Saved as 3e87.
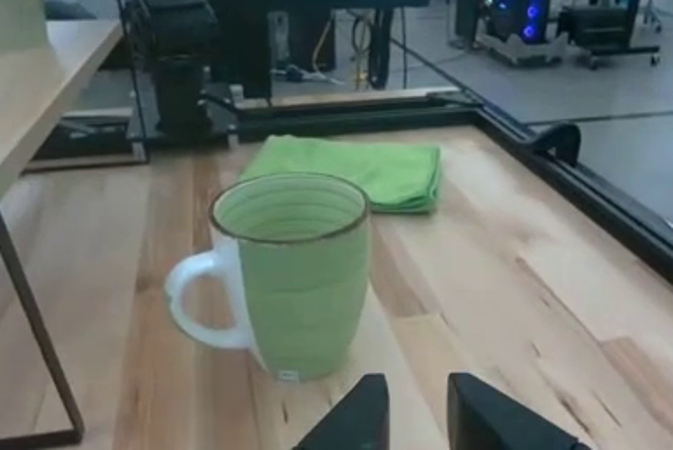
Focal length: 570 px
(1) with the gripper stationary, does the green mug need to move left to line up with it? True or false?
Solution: false
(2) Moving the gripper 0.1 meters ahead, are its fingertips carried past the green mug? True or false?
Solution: false
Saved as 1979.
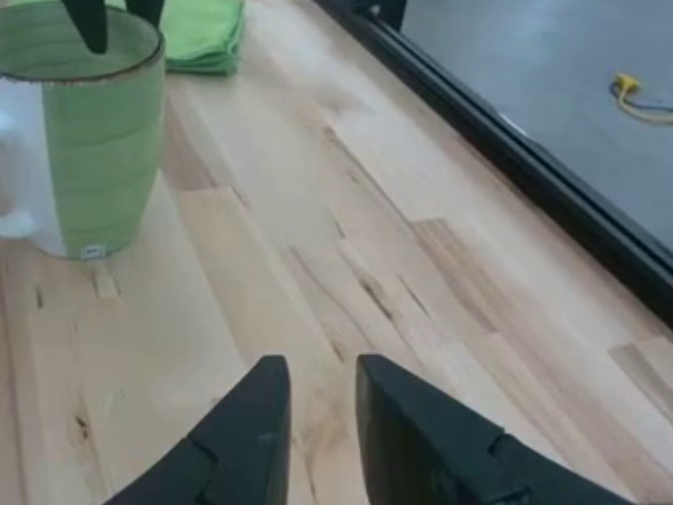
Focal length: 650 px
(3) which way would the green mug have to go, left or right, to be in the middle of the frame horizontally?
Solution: right
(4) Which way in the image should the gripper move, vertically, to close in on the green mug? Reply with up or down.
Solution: up
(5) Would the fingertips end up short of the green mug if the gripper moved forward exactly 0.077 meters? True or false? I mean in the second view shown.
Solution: true
